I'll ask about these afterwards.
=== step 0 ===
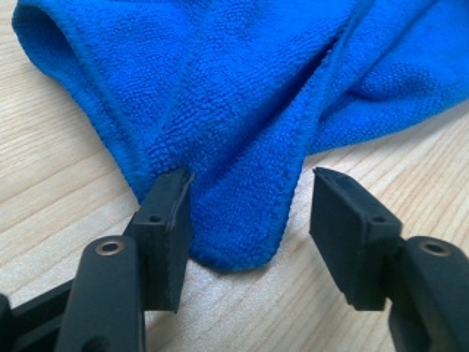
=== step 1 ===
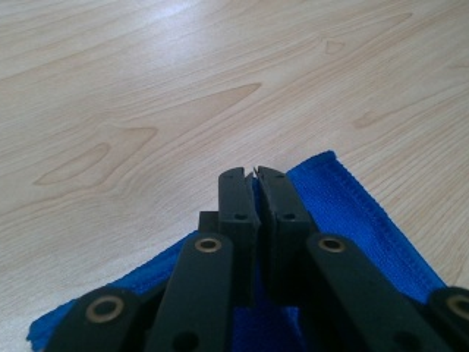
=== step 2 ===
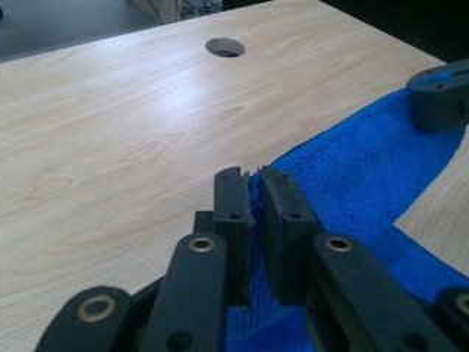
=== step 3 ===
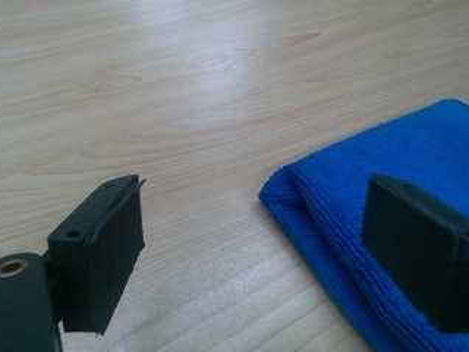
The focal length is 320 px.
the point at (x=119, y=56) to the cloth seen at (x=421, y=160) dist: 21.3 centimetres
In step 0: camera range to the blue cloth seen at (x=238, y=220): 9.4 centimetres
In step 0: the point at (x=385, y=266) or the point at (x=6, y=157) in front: the point at (x=385, y=266)
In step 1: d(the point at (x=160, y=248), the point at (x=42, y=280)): 4.7 centimetres
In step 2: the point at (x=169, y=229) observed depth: 21.8 centimetres
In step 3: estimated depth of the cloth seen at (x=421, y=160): 17.9 centimetres
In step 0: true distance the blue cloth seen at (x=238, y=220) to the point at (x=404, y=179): 8.2 centimetres
